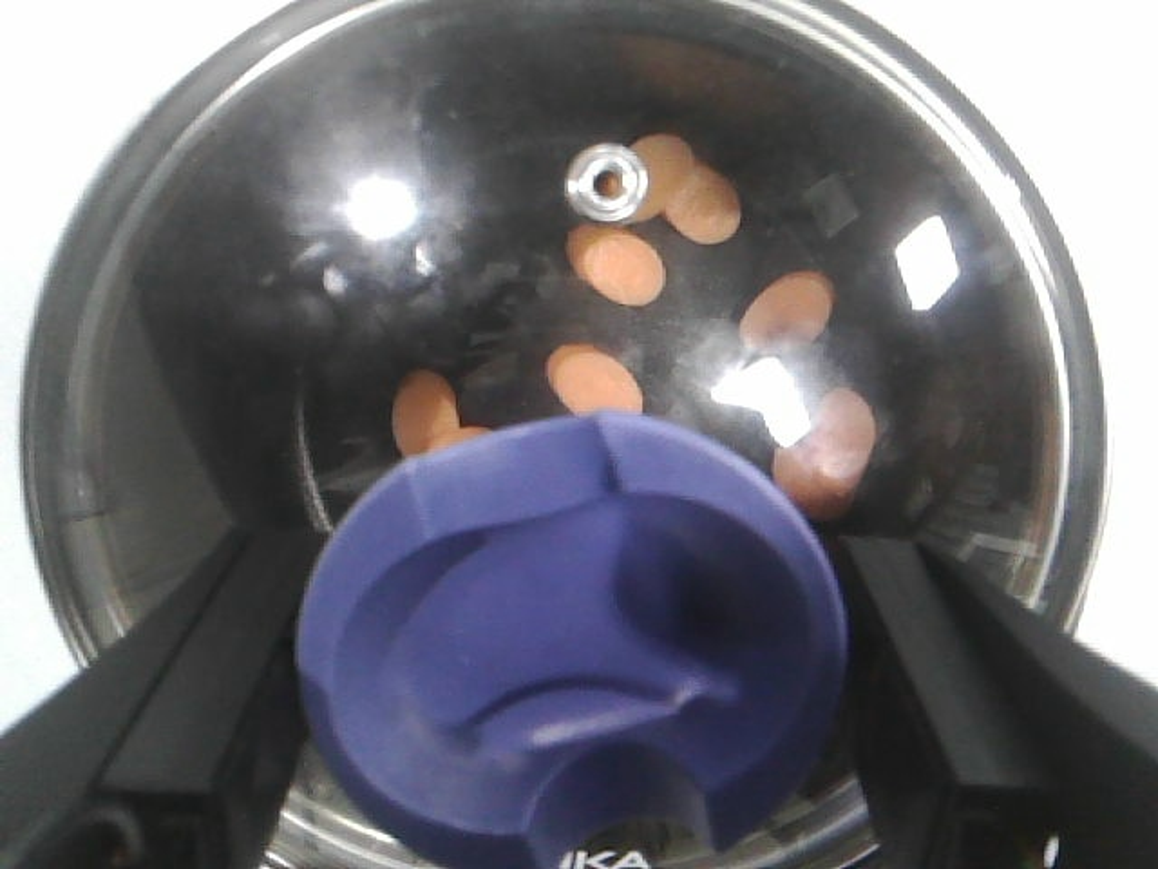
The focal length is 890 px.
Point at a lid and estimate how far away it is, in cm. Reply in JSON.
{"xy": [408, 227], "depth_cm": 17.6}
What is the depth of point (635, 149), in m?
0.169
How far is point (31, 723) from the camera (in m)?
0.072
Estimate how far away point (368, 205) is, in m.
0.168
